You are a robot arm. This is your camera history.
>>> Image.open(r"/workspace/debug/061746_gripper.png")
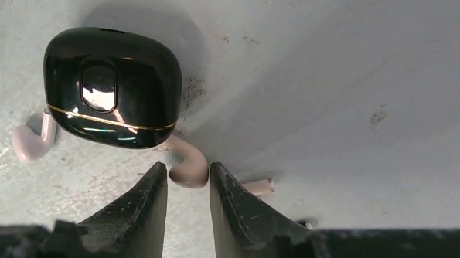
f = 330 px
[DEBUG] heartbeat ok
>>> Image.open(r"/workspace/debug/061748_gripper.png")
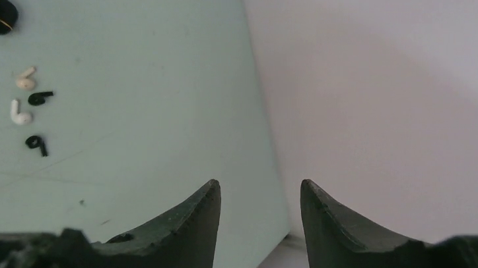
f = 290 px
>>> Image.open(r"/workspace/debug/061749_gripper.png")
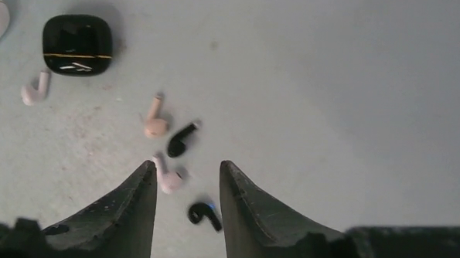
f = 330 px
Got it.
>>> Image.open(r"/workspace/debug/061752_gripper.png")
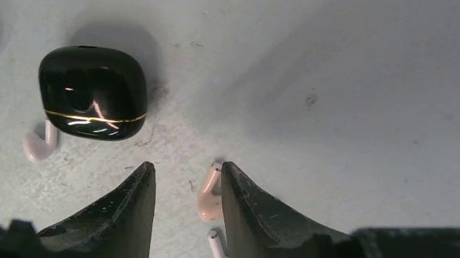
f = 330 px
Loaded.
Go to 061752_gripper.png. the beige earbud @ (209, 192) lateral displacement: 12 millimeters right
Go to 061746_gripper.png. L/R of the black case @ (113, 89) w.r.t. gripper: Left
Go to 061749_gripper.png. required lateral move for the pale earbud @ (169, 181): Left
